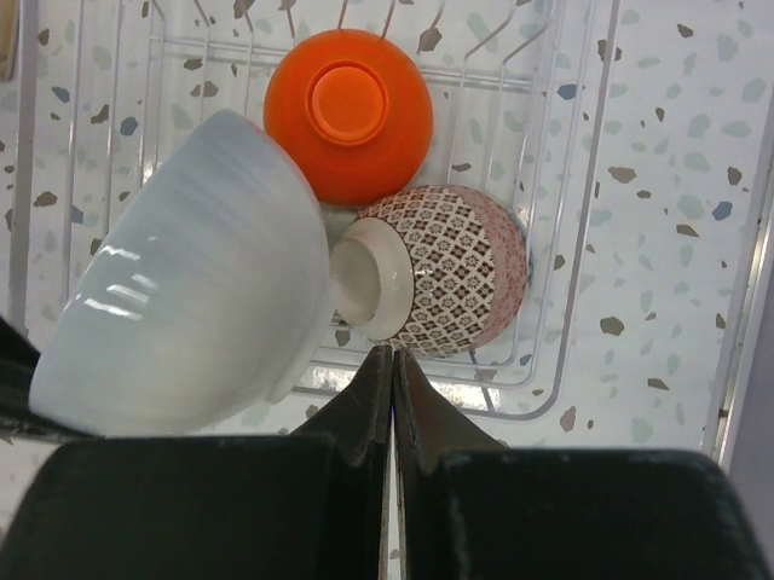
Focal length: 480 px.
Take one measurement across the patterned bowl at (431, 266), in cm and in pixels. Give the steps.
Physical span ≈ 10.5 cm
Opposite edges: (429, 186), (429, 355)
Span in the image = 355 − 186 = 169 px
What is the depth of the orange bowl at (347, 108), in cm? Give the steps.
Physical span ≈ 10.7 cm
Opposite edges: (298, 44), (407, 183)
Span in the image = √((407 − 298)² + (183 − 44)²) = 177 px
Depth = focal length × physical span ÷ span in the image = 480 × 10.7 ÷ 177 = 29.0 cm
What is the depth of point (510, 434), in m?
0.377
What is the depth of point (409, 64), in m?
0.289
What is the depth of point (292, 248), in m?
0.143
